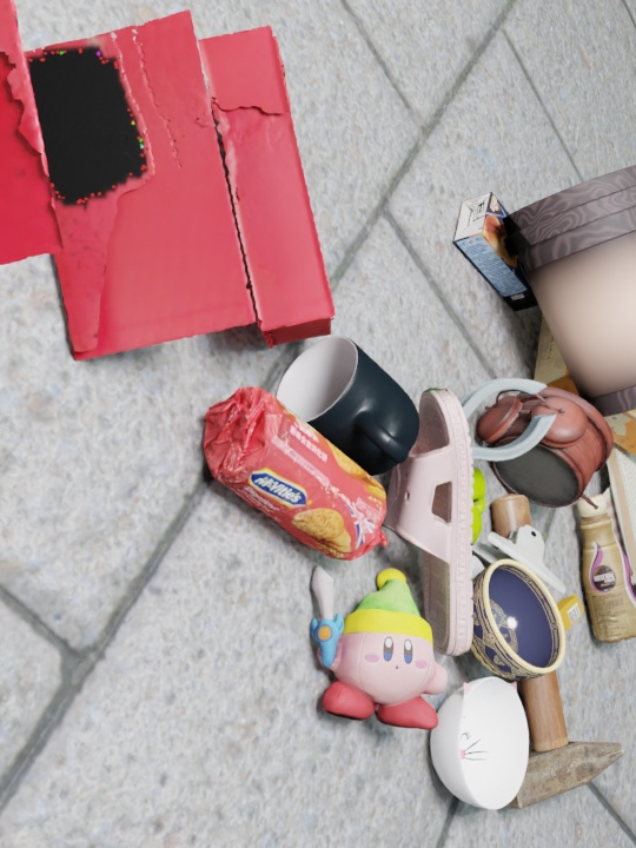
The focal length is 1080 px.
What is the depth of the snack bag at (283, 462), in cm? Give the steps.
Opposite edges: (210, 407), (381, 546)
Real size parallel to the image plane ~ 16.9 cm
Size in pixels = sqrt((381 - 210)**2 + (546 - 407)**2) = 220 px
Depth = focal length * real size / size in pixels = 1080 * 16.9 / 220 = 83.0 cm
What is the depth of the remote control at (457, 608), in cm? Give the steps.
Opposite edges: (470, 547), (469, 649)
Real size parallel to the image plane ~ 9.7 cm
Size in pixels = sqrt((470 - 469)**2 + (649 - 547)**2) = 102 px
Depth = focal length * real size / size in pixels = 1080 * 9.7 / 102 = 102.7 cm
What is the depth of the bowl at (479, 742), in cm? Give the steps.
Opposite edges: (485, 676), (485, 809)
Real size parallel to the image plane ~ 12.1 cm
Size in pixels = 809 - 676 = 133 px
Depth = focal length * real size / size in pixels = 1080 * 12.1 / 133 = 98.3 cm
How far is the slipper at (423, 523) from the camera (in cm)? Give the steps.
Opposite edges: (437, 389), (437, 652)
Real size parallel to the image plane ~ 22.9 cm
Size in pixels = 652 - 389 = 263 px
Depth = focal length * real size / size in pixels = 1080 * 22.9 / 263 = 94.0 cm
